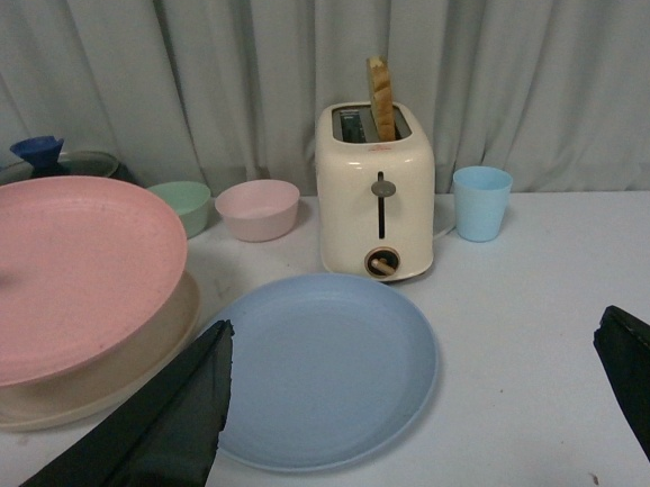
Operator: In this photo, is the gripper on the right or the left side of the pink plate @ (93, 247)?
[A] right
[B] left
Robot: A
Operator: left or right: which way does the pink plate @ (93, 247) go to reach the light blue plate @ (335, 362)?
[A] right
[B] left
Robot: A
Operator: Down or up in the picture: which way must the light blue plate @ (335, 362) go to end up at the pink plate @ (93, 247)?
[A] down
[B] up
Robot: B
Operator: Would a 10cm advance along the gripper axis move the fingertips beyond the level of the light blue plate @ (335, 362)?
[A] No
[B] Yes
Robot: A
